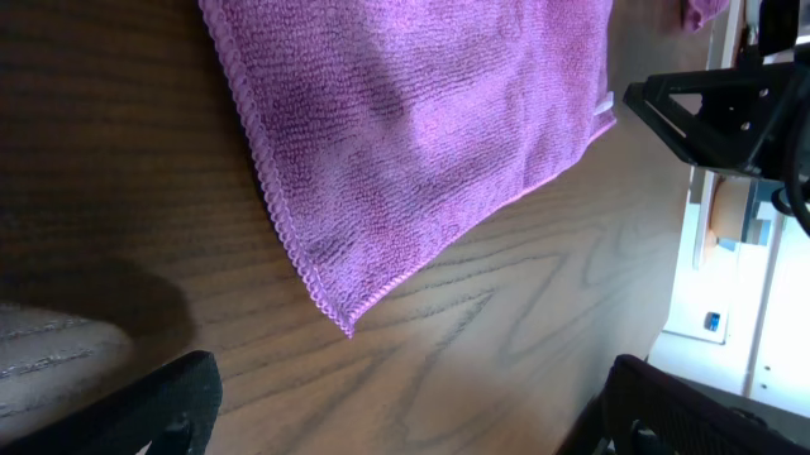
Operator: How should I move — left/right, up/down — so the gripper aims at the cloth at (x=420, y=103)? Tell me briefly.
Robot: Correction is 5 mm right and 48 mm up.
Operator: If we only count the gripper's forward direction, how far is the cloth at (x=420, y=103) from the fingertips? Tell me briefly.
Robot: 83 mm forward.
